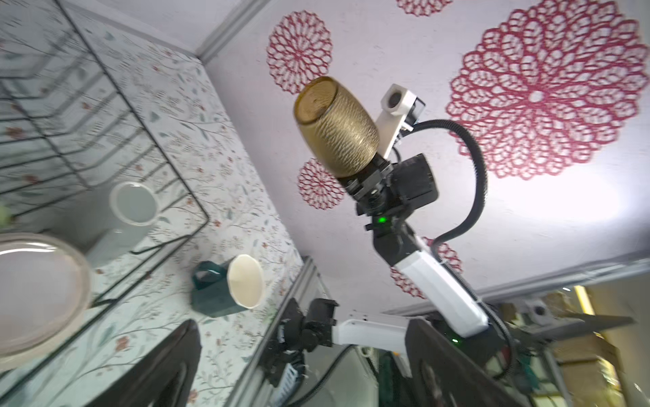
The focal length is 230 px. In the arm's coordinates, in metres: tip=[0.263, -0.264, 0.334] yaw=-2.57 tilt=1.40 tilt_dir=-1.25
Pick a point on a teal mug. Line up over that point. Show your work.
Teal mug: pixel (229, 284)
Spot straight below the gripper: (23, 405)
Error right in the image ≈ 0.120 m
Error up in the image ≈ 0.137 m
Image right, in the arm's axes = (cos(yaw), sin(yaw)) = (cos(-2.57), sin(-2.57)) = (-0.841, -0.541)
Image up, in the arm's axes = (-sin(yaw), cos(yaw)) = (0.541, -0.841)
Move = error right × image right + error up × image up = 0.120 × (-0.841, -0.541) + 0.137 × (0.541, -0.841) = (-0.027, -0.180) m
New position = tip + move = (0.263, -0.264) + (-0.027, -0.180) = (0.236, -0.444) m
Length of the move = √((-0.027)² + (-0.180)²) = 0.182 m
Already lined up (within 0.02 m)? 0.182 ≥ 0.02, so no
